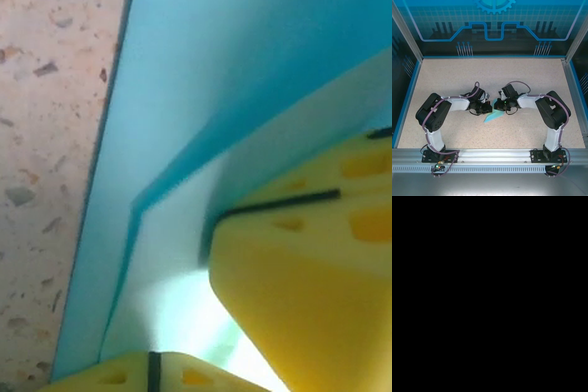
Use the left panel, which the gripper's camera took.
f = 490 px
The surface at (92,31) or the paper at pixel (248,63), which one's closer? The nearer to the camera, of the paper at pixel (248,63) and the surface at (92,31), is the surface at (92,31).
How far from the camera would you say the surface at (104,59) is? The z-distance from the camera to the surface at (104,59) is 70 mm.
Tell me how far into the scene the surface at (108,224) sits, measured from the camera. Relative to the camera, the surface at (108,224) sits at a depth of 78 mm.
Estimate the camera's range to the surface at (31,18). Along the camera's viewing axis, the surface at (31,18) is 61 mm out.
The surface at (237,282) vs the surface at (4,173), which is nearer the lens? Between the surface at (237,282) and the surface at (4,173), the one more in the foreground is the surface at (4,173).
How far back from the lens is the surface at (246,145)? Along the camera's viewing axis, the surface at (246,145) is 97 mm out.
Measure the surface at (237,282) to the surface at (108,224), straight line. Taking depth into account, the surface at (237,282) and the surface at (108,224) are 25 mm apart.
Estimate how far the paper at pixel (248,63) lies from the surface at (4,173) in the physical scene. The distance of the surface at (4,173) from the paper at pixel (248,63) is about 50 mm.
